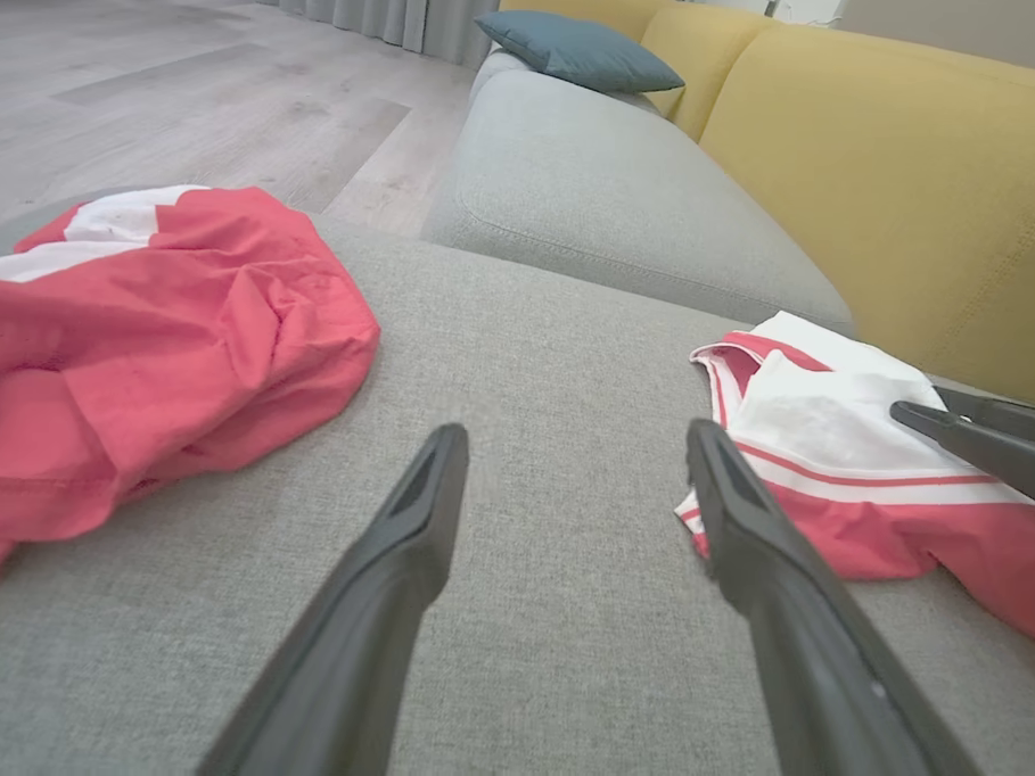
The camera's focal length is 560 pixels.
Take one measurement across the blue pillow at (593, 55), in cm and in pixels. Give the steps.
Physical size ≈ 66.3 cm
Opposite edges: (477, 17), (681, 85)
Size in pixels = √((681 − 477)² + (85 − 17)²) = 215 px
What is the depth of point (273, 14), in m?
2.887
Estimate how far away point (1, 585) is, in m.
0.152
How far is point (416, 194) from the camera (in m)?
1.479
